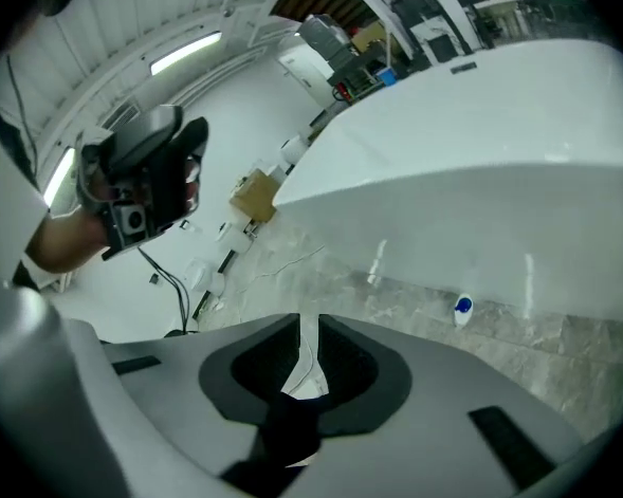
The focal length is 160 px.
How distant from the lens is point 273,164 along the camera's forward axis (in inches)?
122.36

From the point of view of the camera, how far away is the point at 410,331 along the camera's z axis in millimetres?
544

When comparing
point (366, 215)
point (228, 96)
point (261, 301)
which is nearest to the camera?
point (366, 215)

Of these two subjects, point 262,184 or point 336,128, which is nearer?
point 336,128

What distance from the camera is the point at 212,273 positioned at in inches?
92.52

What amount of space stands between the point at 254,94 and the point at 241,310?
4.196 metres

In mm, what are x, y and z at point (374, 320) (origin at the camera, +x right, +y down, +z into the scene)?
(286, 328, 673)

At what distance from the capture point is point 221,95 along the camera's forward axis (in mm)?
2133

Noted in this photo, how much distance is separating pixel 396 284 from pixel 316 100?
5.001m

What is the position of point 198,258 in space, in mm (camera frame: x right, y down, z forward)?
(-1977, 199, 2449)

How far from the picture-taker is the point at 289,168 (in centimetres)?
333.0

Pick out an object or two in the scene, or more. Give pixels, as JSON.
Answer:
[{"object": "bottle", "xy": [462, 309]}, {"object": "tub wall", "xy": [477, 152]}]

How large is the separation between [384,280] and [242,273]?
1.907m

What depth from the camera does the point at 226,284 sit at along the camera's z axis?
2343 mm

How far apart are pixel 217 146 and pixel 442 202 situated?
3516 millimetres

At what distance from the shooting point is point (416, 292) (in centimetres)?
60.8

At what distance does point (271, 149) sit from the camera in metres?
3.011

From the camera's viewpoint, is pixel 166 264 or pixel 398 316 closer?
pixel 398 316
